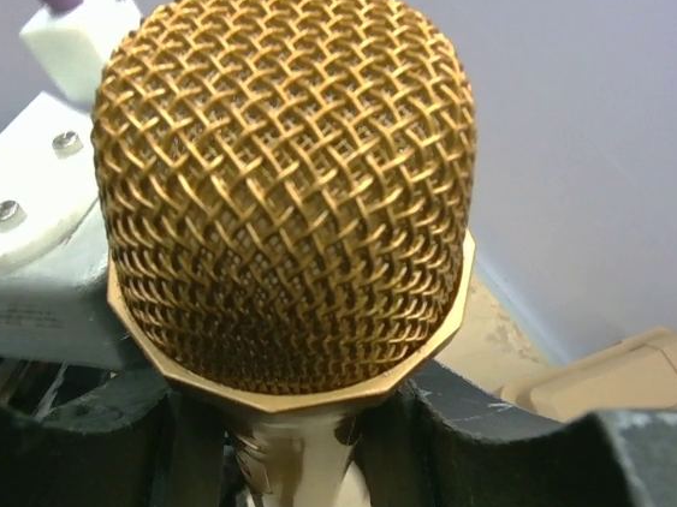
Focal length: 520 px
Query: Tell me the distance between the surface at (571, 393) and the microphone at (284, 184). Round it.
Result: 42cm
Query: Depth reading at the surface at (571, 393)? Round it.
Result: The camera is 42cm from the surface at (571, 393).
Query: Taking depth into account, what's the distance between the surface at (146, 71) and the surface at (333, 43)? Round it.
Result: 2cm
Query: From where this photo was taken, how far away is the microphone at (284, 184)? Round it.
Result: Looks like 6cm.
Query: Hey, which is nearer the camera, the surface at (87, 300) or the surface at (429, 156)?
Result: That's the surface at (429, 156).
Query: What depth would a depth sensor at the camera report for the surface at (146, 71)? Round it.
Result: About 6cm from the camera.
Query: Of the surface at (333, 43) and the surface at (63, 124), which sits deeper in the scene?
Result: It's the surface at (63, 124).
